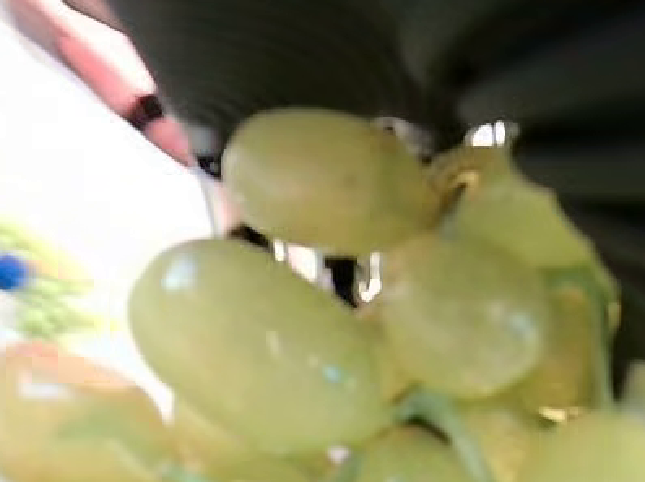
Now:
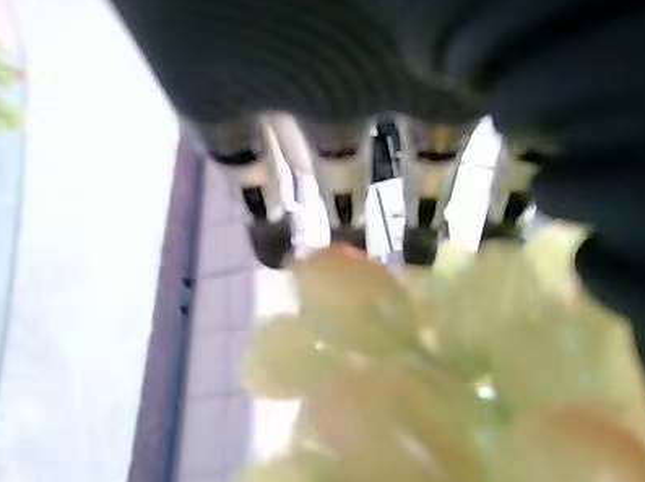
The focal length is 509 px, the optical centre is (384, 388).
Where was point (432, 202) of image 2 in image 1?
moved
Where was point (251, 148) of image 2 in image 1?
moved
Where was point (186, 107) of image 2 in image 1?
on the gripper
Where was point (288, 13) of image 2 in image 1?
on the gripper
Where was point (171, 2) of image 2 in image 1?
on the gripper
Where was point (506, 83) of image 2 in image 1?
on the gripper
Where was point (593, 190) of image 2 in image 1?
on the gripper
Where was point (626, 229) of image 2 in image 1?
on the gripper
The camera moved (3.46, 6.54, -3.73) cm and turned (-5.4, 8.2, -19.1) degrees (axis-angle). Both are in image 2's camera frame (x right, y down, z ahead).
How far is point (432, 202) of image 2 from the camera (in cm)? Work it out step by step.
Match in image 1: it moved, so can't triangulate
Depth ≈ 13.3 cm
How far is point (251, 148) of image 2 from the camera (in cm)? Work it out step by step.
Match in image 1: it moved, so can't triangulate
Depth ≈ 11.2 cm
